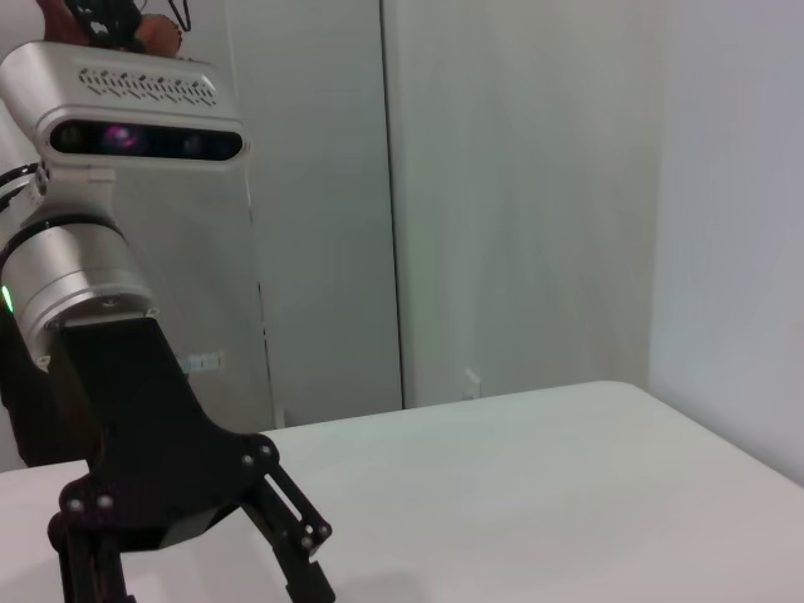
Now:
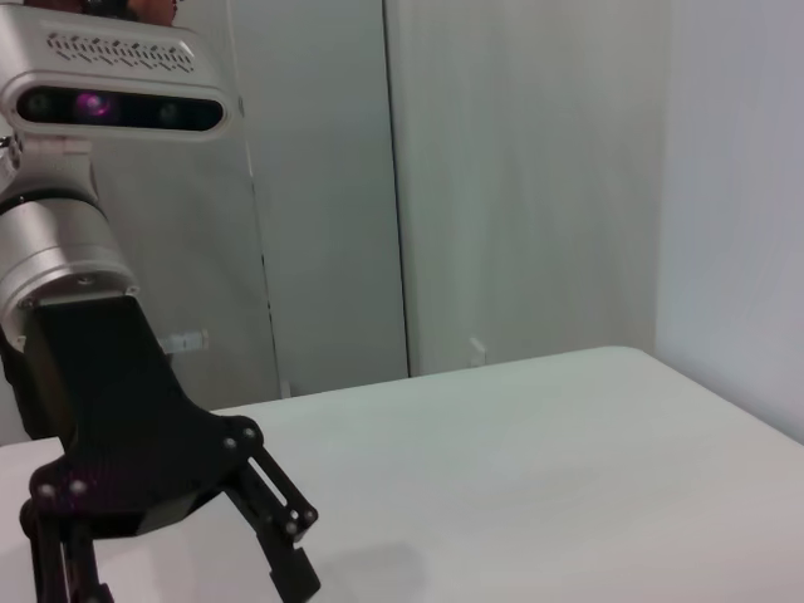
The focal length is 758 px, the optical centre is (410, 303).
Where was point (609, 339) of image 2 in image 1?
[603, 374]
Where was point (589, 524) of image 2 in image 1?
[587, 551]
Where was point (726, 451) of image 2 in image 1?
[718, 484]
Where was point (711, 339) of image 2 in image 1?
[703, 376]
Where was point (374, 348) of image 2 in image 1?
[369, 378]
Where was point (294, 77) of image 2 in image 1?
[297, 111]
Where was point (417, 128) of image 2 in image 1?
[417, 163]
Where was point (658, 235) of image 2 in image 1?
[653, 274]
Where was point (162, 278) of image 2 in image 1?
[161, 304]
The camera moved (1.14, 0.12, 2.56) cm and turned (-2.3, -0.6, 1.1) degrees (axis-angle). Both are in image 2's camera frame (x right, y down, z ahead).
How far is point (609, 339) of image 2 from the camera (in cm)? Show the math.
In image 1: (603, 374)
Lens distortion: small
Corrected for the turn = (603, 374) rotated by (2.3, 0.6, -1.1) degrees = (612, 340)
Shift in x = 612 − 609 = 3 px, too small to triangulate
Depth ≈ 117.9 cm
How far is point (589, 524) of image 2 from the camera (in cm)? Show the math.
In image 1: (587, 551)
Lens distortion: small
Corrected for the turn = (587, 551) rotated by (2.3, 0.6, -1.1) degrees = (598, 515)
Shift in x = 598 − 589 = 9 px, too small to triangulate
Depth ≈ 49.6 cm
